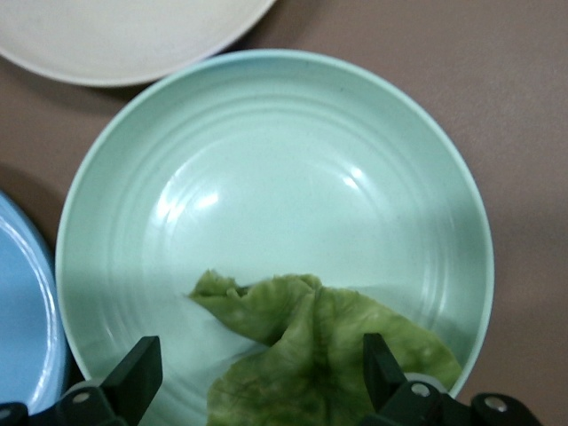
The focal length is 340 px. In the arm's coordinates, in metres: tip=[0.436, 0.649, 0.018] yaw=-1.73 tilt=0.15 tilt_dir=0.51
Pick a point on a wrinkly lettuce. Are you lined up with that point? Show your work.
Wrinkly lettuce: pixel (319, 355)
Going straight down, the gripper lands at: (263, 339)
Offset right in the picture: about 0.027 m
Offset up in the picture: about -0.003 m
Picture right, in the arm's axes = (cos(yaw), sin(yaw)) = (cos(-1.73), sin(-1.73)) = (-0.159, -0.987)
Picture up, in the arm's axes = (-sin(yaw), cos(yaw)) = (0.987, -0.159)
Move = offset right * picture right + offset up * picture up = 0.027 * (-0.159, -0.987) + (-0.003) * (0.987, -0.159) = (-0.007, -0.026) m
Goal = tip + move = (0.436, 0.649) + (-0.007, -0.026) = (0.429, 0.623) m
Length of the move = sqrt((-0.007)^2 + (-0.026)^2) = 0.027 m
Lined up (within 0.02 m)? 0.027 >= 0.02, so no
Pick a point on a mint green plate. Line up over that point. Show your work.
Mint green plate: pixel (266, 159)
Going straight down, the gripper lands at: (263, 339)
Offset right in the picture: about 0.002 m
Offset up in the picture: about 0.087 m
Picture right, in the arm's axes = (cos(yaw), sin(yaw)) = (cos(-1.73), sin(-1.73)) = (-0.159, -0.987)
Picture up, in the arm's axes = (-sin(yaw), cos(yaw)) = (0.987, -0.159)
Move = offset right * picture right + offset up * picture up = 0.002 * (-0.159, -0.987) + 0.087 * (0.987, -0.159) = (0.086, -0.016) m
Goal = tip + move = (0.436, 0.649) + (0.086, -0.016) = (0.522, 0.633) m
Length of the move = sqrt(0.086^2 + (-0.016)^2) = 0.087 m
Lined up to begin with (within 0.02 m)? 0.087 >= 0.02, so no
